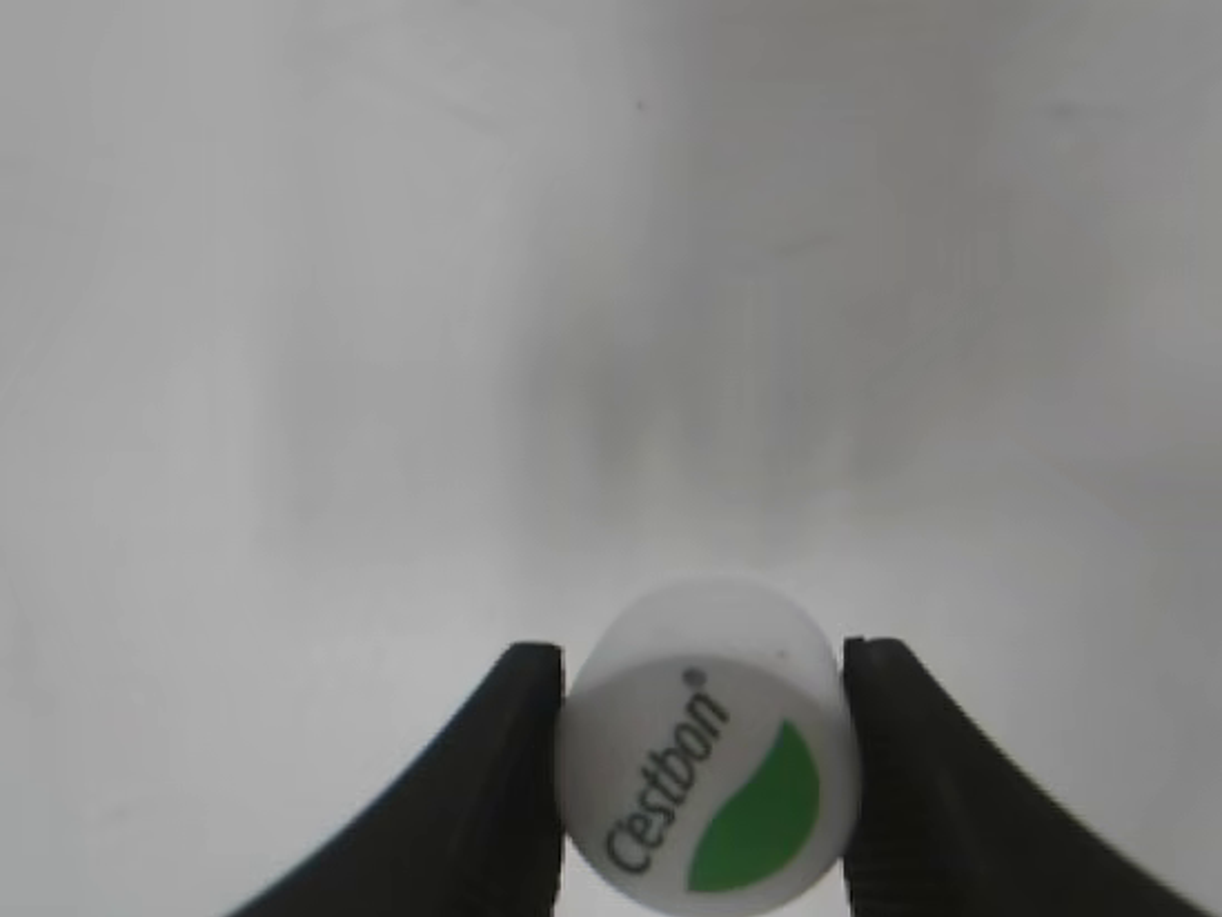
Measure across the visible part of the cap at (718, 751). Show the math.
Real span ≈ 2.8 cm
Edge pixels: (557, 751), (855, 751)
Span in the image = 855 - 557 = 298 px
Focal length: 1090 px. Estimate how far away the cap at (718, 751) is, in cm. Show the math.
Depth = focal length * real span / span in the image = 1090 * 2.8 / 298 = 10.2 cm
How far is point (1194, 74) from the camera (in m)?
0.135
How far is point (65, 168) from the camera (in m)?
0.139
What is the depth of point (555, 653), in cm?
11.6
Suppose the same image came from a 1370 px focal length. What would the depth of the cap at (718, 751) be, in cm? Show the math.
Depth = focal length * real span / span in the image = 1370 * 2.8 / 298 = 12.9 cm
